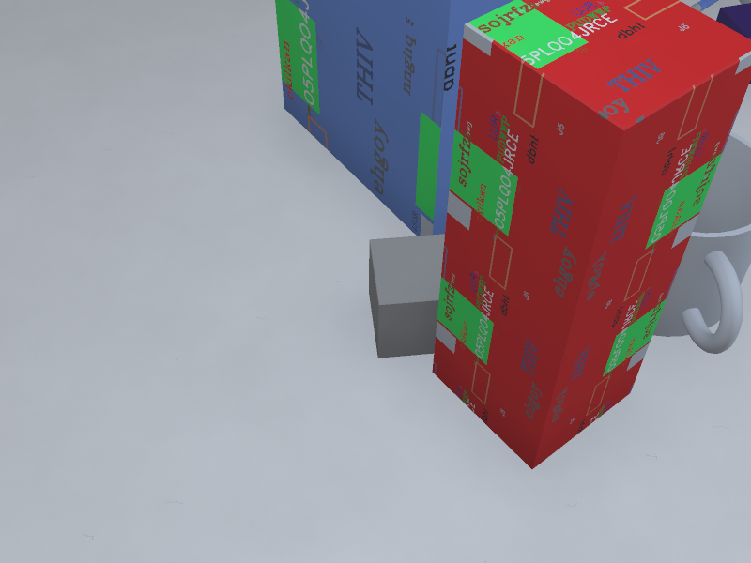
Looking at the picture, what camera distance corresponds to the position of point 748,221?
0.500 m

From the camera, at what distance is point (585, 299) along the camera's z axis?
1.163 ft

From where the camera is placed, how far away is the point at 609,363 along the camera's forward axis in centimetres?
42.4

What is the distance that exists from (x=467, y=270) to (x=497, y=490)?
0.112 metres

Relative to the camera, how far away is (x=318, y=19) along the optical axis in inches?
20.83

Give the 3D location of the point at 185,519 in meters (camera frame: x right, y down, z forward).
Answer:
(-0.089, 0.111, 0.430)

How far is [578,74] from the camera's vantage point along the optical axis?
1.001 ft

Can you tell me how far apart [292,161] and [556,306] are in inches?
10.83

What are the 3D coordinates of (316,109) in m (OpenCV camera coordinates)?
(-0.037, -0.109, 0.585)

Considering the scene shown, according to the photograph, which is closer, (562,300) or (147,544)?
(562,300)

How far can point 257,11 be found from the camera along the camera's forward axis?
27.75 inches

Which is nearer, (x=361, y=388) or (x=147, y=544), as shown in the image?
(x=147, y=544)

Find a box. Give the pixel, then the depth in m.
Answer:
(574, 202), 0.324 m

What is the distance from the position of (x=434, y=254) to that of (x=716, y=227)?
6.90 inches

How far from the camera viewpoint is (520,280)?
1.231 ft

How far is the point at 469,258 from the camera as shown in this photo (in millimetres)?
399

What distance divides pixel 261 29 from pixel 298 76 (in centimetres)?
12.4
